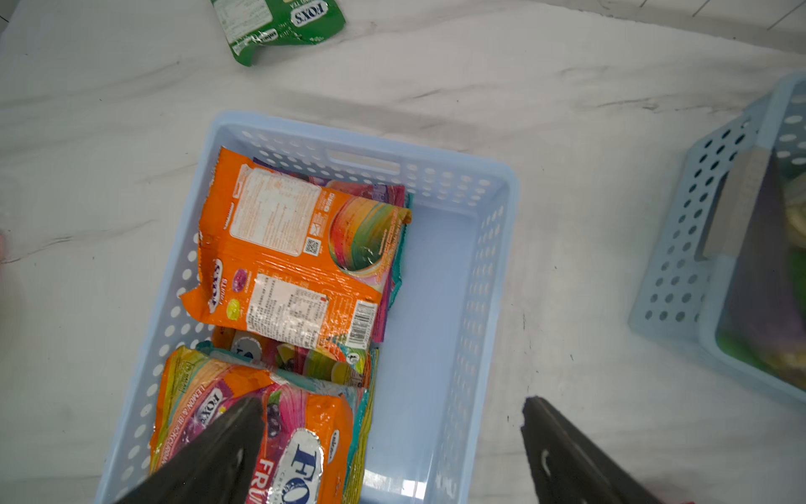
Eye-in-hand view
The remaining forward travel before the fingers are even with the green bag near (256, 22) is 33.4 centimeters.
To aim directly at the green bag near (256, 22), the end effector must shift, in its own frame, up.
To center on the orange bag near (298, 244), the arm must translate left.
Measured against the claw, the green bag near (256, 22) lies left.
